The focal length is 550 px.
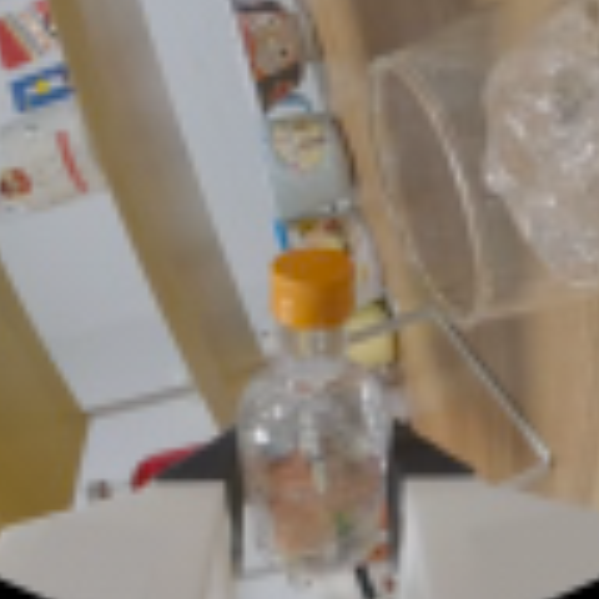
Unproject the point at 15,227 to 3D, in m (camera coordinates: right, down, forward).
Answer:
(-1.158, -0.238, 2.008)

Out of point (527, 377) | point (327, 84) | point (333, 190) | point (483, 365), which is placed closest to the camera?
point (527, 377)

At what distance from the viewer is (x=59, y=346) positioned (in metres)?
2.218

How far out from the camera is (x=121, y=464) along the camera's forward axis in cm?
151.3

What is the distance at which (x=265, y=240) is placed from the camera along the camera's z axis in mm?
2196

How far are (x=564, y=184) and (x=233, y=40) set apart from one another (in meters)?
1.960

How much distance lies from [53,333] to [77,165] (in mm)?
2317

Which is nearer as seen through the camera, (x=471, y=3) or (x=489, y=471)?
(x=471, y=3)

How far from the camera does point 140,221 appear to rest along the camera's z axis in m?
0.180

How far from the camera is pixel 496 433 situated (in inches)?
15.60

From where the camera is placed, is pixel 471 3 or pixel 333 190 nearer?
pixel 471 3

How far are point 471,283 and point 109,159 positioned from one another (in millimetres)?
119

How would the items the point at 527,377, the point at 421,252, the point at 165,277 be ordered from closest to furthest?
1. the point at 421,252
2. the point at 165,277
3. the point at 527,377

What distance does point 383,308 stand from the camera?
704mm

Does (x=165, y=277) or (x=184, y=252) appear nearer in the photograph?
(x=165, y=277)

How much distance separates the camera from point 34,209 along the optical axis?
19.5 cm

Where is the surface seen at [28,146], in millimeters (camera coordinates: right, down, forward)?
(-101, -52, 178)

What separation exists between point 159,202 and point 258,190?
1.932 metres

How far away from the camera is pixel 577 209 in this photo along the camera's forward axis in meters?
0.090

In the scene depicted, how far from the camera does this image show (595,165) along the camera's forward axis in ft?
0.282

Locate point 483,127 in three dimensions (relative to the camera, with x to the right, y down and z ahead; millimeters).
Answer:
(32, -29, 88)

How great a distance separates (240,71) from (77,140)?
185.5 centimetres

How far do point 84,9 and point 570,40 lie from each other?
0.145 metres
